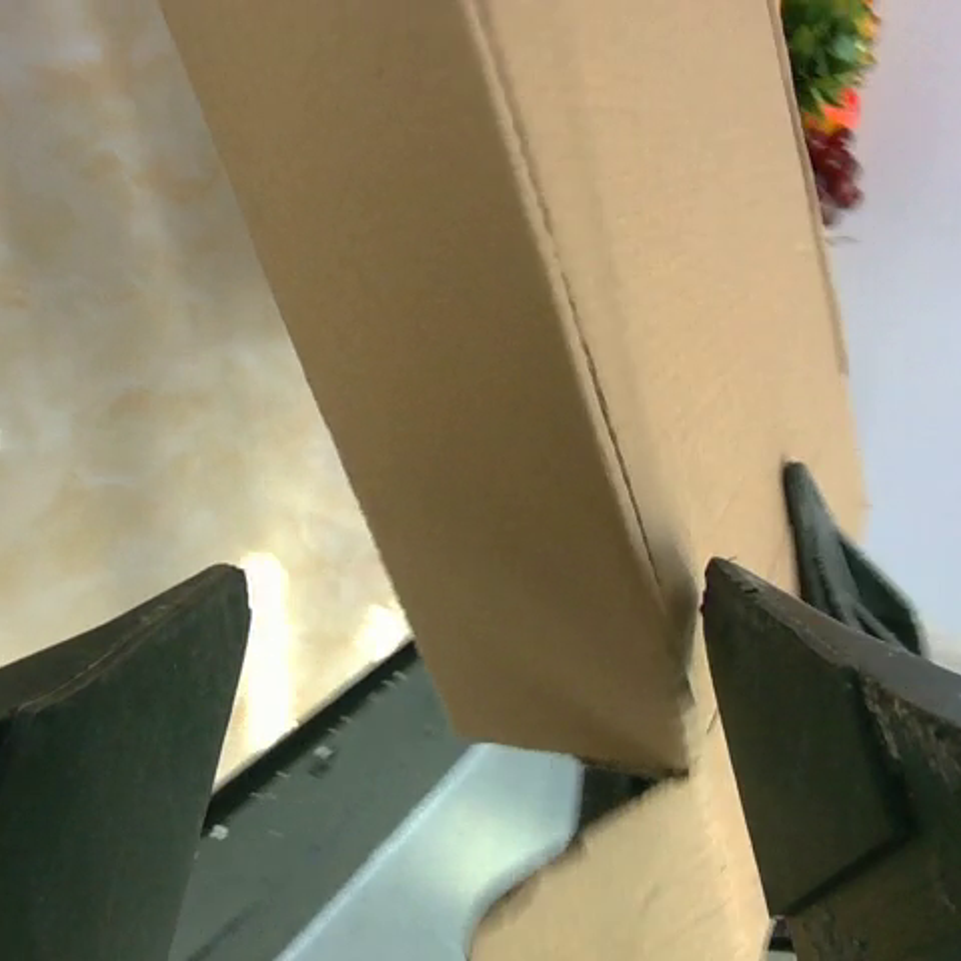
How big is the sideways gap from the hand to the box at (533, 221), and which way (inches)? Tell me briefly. About 0.3 inches right, I think.
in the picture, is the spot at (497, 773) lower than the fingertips Yes.
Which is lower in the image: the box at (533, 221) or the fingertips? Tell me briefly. The fingertips are lower in the image.
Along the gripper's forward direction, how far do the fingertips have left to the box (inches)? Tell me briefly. Approximately 0.6 inches.
